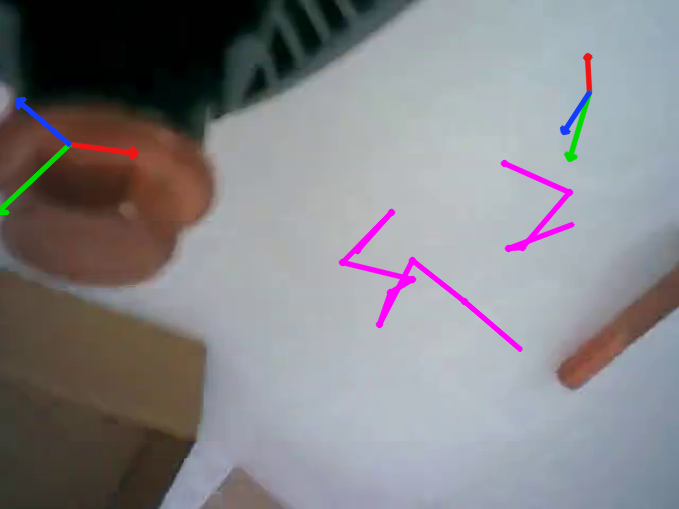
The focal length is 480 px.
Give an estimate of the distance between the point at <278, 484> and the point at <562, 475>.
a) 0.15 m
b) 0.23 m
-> a
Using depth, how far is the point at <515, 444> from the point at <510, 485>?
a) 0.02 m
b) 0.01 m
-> a
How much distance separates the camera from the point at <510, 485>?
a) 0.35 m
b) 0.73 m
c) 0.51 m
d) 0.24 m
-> d
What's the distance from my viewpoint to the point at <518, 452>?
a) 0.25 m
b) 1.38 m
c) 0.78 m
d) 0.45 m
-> a
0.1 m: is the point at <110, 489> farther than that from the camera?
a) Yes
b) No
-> a
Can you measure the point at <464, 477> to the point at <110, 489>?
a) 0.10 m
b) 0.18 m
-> b
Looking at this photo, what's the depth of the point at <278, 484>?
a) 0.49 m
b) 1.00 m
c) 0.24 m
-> c
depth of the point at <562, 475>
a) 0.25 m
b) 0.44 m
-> a
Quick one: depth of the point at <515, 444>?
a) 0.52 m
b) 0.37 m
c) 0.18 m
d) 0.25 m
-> d
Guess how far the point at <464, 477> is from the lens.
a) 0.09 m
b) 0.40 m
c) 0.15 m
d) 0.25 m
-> d
